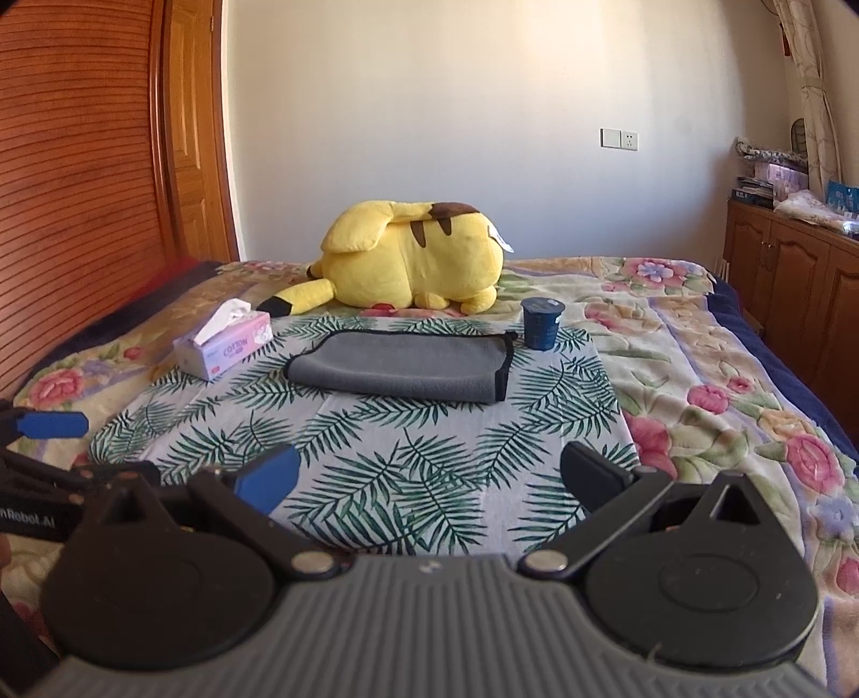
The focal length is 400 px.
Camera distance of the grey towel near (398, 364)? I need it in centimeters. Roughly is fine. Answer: about 54 centimeters
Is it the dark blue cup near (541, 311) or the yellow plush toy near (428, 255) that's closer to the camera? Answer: the dark blue cup
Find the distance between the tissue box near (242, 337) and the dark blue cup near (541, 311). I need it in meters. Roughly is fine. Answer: about 0.46 meters
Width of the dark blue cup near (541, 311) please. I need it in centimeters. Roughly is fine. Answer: about 5 centimeters
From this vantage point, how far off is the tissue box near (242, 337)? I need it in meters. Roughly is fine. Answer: about 0.57 meters
